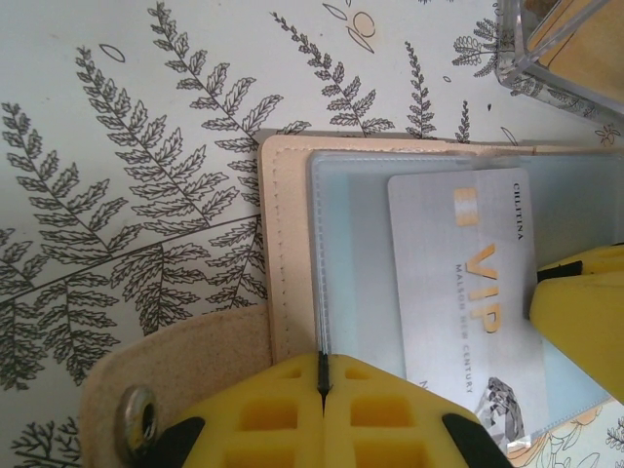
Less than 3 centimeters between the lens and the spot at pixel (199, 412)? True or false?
false
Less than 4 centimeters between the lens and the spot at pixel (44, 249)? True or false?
false
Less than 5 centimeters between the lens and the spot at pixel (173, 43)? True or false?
false
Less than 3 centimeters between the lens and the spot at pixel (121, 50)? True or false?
false
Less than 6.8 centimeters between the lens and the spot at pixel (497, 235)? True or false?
false
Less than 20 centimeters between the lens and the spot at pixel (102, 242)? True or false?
true
